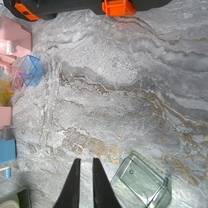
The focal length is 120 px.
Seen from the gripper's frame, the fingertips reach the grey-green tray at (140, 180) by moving 7.2 centimeters right, 8.9 centimeters down and 4.3 centimeters forward.
